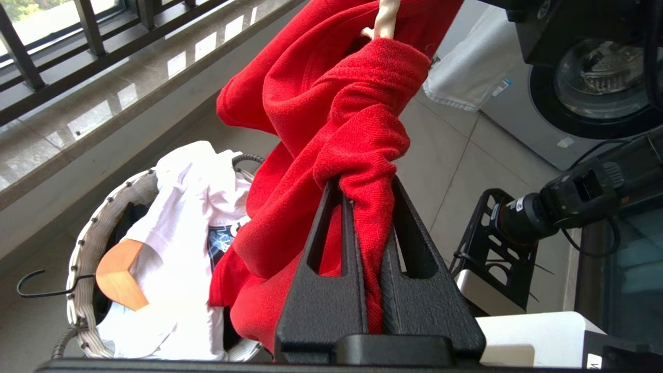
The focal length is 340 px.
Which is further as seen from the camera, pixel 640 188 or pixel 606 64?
pixel 606 64

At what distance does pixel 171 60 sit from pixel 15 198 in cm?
42.5

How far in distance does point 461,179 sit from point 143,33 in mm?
1183

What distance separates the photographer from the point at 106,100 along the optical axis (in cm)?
70.1

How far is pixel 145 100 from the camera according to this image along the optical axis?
29.19 inches

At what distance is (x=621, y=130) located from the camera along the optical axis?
1.341 metres

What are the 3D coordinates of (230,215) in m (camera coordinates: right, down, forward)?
(-0.190, 0.043, 0.628)

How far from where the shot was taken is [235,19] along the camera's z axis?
93.4 centimetres

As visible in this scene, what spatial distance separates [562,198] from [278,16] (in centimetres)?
92.6

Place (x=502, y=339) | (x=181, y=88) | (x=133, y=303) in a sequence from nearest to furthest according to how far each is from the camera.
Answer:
(x=502, y=339)
(x=133, y=303)
(x=181, y=88)

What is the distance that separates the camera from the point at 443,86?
81.1 cm

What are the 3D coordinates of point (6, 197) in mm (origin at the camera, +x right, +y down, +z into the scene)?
(-565, 8, 579)

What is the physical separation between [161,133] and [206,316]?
58.9 centimetres

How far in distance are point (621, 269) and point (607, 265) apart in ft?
0.353

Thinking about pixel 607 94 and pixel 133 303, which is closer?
pixel 133 303

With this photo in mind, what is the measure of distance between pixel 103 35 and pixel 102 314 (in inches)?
22.44

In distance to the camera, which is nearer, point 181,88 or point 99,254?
point 99,254

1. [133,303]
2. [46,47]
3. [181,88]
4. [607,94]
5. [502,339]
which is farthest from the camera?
[607,94]

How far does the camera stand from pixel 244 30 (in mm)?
929

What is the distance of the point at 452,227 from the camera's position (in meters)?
1.256

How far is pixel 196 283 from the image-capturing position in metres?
0.553

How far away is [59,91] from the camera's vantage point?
0.639 meters

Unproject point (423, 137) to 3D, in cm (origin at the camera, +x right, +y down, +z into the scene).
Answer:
(38.2, -23.2, 141.1)
